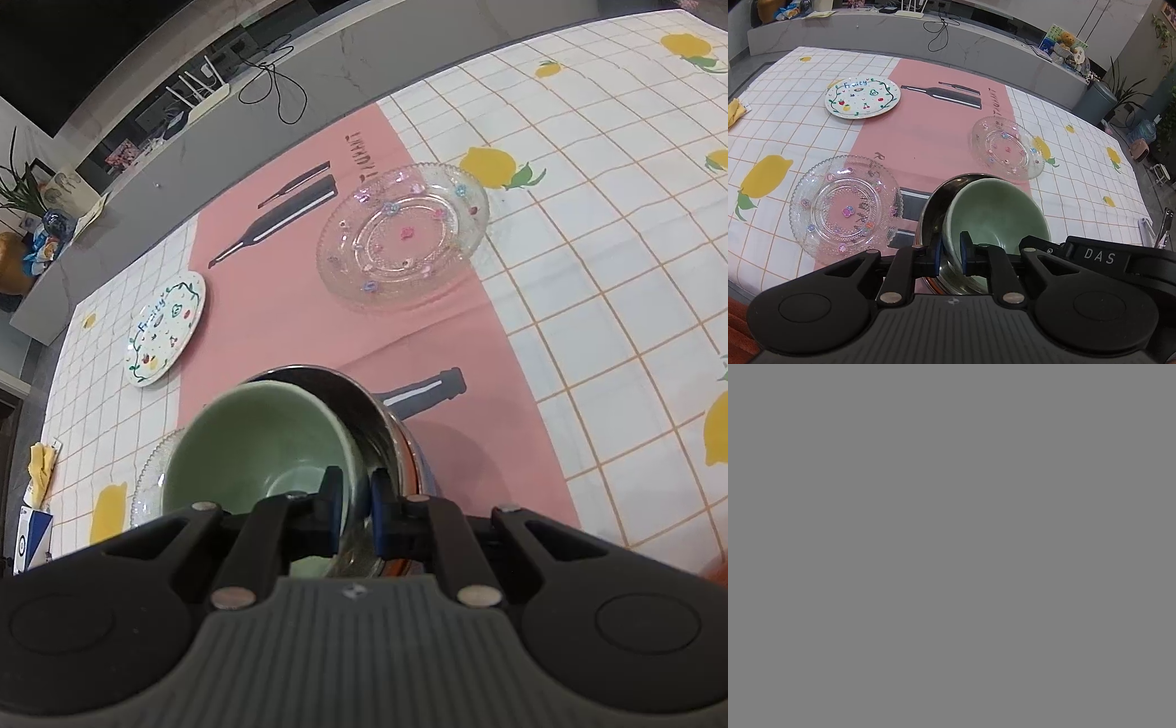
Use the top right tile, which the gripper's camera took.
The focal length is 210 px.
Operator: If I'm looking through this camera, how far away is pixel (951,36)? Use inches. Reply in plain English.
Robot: Pixel (951,36) is at a depth of 45.6 in.
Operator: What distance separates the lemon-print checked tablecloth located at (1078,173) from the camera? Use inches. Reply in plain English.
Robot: The lemon-print checked tablecloth located at (1078,173) sits 16.3 in from the camera.
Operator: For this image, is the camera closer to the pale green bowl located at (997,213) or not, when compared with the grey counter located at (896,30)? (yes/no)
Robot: Yes
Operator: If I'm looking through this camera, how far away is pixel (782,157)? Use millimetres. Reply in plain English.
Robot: From where the picture was taken, pixel (782,157) is about 245 mm away.
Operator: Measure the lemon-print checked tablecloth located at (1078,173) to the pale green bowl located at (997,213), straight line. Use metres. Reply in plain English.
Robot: The distance of the lemon-print checked tablecloth located at (1078,173) from the pale green bowl located at (997,213) is about 0.335 m.
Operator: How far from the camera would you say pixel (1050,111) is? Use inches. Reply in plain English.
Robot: The z-distance from the camera to pixel (1050,111) is 21.0 in.
